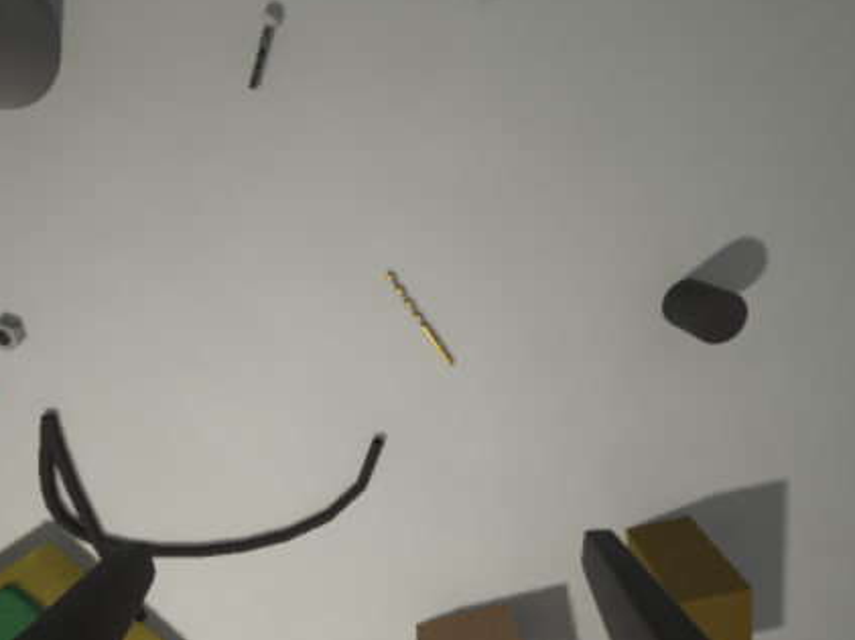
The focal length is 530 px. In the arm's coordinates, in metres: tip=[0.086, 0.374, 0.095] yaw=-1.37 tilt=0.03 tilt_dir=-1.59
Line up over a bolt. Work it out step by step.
Bolt: pixel (262, 47)
Where the gripper would land: (379, 323)
Gap right in the picture: about -0.043 m
Gap up in the picture: about 0.123 m
Picture right, in the arm's axes = (cos(yaw), sin(yaw)) = (cos(-1.37), sin(-1.37)) = (0.199, -0.980)
Picture up, in the arm's axes = (-sin(yaw), cos(yaw)) = (0.980, 0.199)
Move = gap right * picture right + gap up * picture up = -0.043 * (0.199, -0.980) + 0.123 * (0.980, 0.199) = (0.112, 0.067) m
New position = tip + move = (0.086, 0.374) + (0.112, 0.067) = (0.198, 0.441) m
Length of the move = sqrt(0.112^2 + 0.067^2) = 0.131 m
Lined up before moving (within 0.02 m)? 0.131 >= 0.02, so no
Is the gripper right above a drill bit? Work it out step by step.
Drill bit: pixel (419, 317)
Where the gripper would land: (379, 323)
Gap right in the picture: about 0.021 m
Gap up in the picture: about 0.003 m
Picture right, in the arm's axes = (cos(yaw), sin(yaw)) = (cos(-1.37), sin(-1.37)) = (0.199, -0.980)
Picture up, in the arm's axes = (-sin(yaw), cos(yaw)) = (0.980, 0.199)
Move = gap right * picture right + gap up * picture up = 0.021 * (0.199, -0.980) + 0.003 * (0.980, 0.199) = (0.007, -0.020) m
New position = tip + move = (0.086, 0.374) + (0.007, -0.020) = (0.093, 0.354) m
Length of the move = sqrt(0.007^2 + (-0.020)^2) = 0.021 m
Lined up (within 0.02 m)? 0.021 >= 0.02, so no
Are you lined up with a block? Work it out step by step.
Block: pixel (701, 586)
Where the gripper would land: (379, 323)
Gap right in the picture: about 0.162 m
Gap up in the picture: about -0.133 m
Picture right, in the arm's axes = (cos(yaw), sin(yaw)) = (cos(-1.37), sin(-1.37)) = (0.199, -0.980)
Picture up, in the arm's axes = (-sin(yaw), cos(yaw)) = (0.980, 0.199)
Move = gap right * picture right + gap up * picture up = 0.162 * (0.199, -0.980) + (-0.133) * (0.980, 0.199) = (-0.098, -0.185) m
New position = tip + move = (0.086, 0.374) + (-0.098, -0.185) = (-0.012, 0.189) m
Length of the move = sqrt((-0.098)^2 + (-0.185)^2) = 0.209 m
Lined up (within 0.02 m)? 0.209 >= 0.02, so no
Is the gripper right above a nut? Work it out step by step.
Nut: pixel (3, 340)
Where the gripper would land: (379, 323)
Gap right in the picture: about -0.191 m
Gap up in the picture: about -0.001 m
Picture right, in the arm's axes = (cos(yaw), sin(yaw)) = (cos(-1.37), sin(-1.37)) = (0.199, -0.980)
Picture up, in the arm's axes = (-sin(yaw), cos(yaw)) = (0.980, 0.199)
Move = gap right * picture right + gap up * picture up = -0.191 * (0.199, -0.980) + (-0.001) * (0.980, 0.199) = (-0.039, 0.187) m
New position = tip + move = (0.086, 0.374) + (-0.039, 0.187) = (0.047, 0.561) m
Length of the move = sqrt((-0.039)^2 + 0.187^2) = 0.191 m
Lined up (within 0.02 m)? 0.191 >= 0.02, so no
